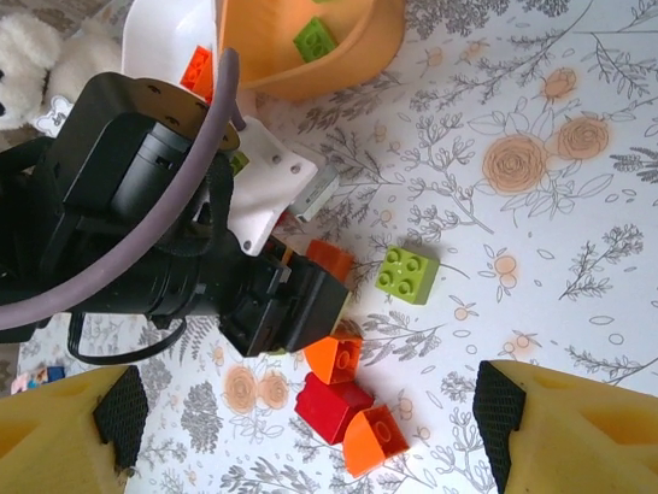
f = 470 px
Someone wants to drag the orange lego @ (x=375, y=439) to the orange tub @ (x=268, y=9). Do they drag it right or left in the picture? left
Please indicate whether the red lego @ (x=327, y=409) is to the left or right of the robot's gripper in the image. right
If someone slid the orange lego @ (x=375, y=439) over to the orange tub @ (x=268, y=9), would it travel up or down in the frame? up
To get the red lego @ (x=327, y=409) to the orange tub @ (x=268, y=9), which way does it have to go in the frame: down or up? up
